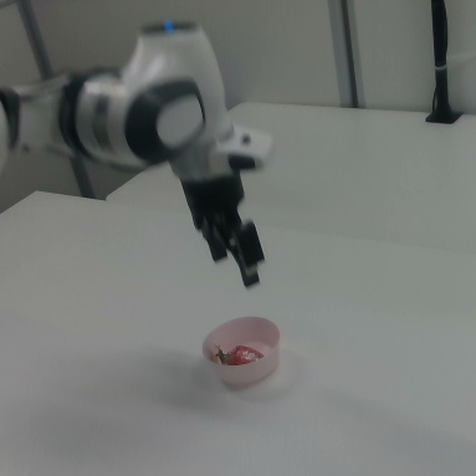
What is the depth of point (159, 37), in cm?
82.3
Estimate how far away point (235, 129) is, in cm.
93.3
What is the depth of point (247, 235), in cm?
95.3
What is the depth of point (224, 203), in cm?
95.2
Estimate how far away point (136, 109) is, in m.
0.79
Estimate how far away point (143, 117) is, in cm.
78.9
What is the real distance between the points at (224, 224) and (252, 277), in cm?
8.3
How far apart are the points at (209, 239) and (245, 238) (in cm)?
12.9
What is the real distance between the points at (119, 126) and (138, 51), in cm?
9.7
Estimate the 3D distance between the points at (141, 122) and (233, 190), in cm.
18.8
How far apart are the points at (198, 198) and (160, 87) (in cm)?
17.3
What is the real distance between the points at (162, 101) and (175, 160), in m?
0.12
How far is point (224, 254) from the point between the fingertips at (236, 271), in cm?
4.5
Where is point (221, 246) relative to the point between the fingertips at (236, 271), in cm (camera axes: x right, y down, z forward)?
-2.4, -3.5, 2.2
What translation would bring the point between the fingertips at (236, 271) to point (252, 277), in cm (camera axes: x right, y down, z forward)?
2.8, 0.8, -5.1
